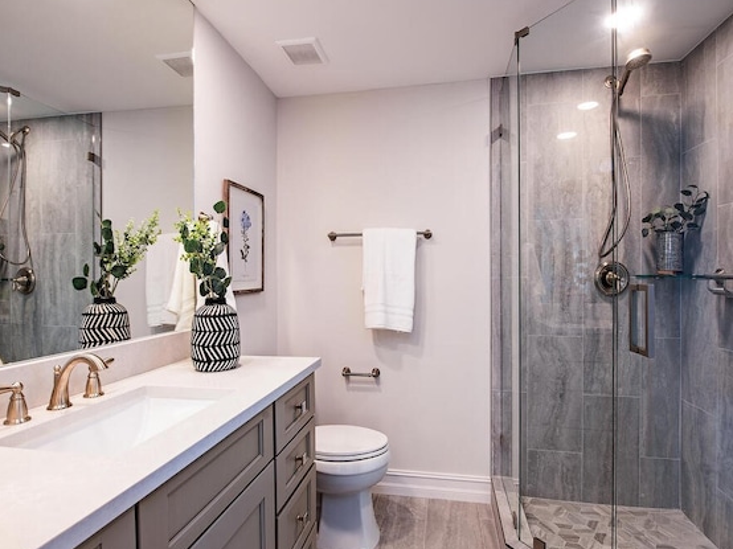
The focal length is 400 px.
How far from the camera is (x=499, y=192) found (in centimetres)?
224

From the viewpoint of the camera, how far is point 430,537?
6.30ft

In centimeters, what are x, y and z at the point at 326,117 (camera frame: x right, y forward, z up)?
(-24, 246, 95)

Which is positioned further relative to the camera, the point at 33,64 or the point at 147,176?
the point at 147,176

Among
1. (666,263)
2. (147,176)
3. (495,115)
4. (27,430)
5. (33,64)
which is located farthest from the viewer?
(495,115)

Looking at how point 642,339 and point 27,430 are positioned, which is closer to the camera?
point 27,430

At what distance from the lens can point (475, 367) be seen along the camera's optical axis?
7.39 ft

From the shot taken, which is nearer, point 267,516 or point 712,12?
point 267,516

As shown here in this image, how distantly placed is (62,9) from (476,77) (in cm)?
186

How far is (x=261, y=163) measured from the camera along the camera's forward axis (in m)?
2.30

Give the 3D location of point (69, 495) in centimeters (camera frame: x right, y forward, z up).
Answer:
(-46, 63, -34)

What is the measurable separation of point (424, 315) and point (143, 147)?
1.58 meters

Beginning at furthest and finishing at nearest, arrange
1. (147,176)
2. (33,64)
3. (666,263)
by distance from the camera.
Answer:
(666,263) → (147,176) → (33,64)

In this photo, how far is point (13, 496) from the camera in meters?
0.64

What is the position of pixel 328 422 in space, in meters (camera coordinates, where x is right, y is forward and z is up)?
(-0.23, 2.44, -0.91)

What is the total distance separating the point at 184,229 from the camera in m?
1.48

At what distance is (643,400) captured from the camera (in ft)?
6.06

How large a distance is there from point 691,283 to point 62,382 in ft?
7.83

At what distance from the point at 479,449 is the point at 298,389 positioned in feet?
4.38

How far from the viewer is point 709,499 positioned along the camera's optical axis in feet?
5.50

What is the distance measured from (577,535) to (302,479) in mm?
1268

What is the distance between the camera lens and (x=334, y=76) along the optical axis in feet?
7.34

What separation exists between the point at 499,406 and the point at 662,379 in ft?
2.58
